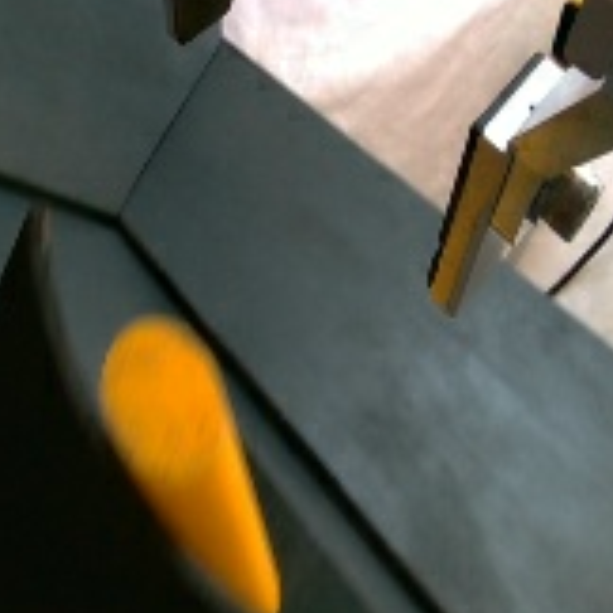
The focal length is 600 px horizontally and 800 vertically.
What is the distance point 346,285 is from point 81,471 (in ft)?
1.004

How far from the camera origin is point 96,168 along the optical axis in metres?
0.440

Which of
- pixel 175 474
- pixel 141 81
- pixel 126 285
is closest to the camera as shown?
pixel 175 474

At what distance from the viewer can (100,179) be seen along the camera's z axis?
17.43 inches

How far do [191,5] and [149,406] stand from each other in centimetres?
7.8

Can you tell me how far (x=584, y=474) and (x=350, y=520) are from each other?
141mm

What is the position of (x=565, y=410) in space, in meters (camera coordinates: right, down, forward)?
(0.164, 0.049, 0.387)

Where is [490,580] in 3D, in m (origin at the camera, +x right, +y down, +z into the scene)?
(0.097, 0.109, 0.328)

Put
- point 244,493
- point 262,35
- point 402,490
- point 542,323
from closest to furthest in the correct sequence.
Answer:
point 244,493 < point 402,490 < point 542,323 < point 262,35

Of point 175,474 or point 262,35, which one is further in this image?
point 262,35

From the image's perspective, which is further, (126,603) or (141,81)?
(141,81)

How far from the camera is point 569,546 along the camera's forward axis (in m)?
0.341

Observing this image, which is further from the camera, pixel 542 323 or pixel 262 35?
pixel 262 35

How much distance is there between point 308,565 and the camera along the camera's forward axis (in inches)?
8.48

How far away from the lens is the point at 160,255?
43.8 cm

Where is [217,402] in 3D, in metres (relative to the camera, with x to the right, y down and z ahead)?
(-0.019, 0.016, 0.129)

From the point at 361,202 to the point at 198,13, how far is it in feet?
1.095

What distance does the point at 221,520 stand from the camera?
139 millimetres

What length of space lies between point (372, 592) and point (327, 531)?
0.033 meters

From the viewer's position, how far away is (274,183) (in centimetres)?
48.4

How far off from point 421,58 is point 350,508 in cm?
36.5

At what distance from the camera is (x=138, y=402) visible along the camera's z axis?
131 millimetres

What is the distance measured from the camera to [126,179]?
18.40 inches
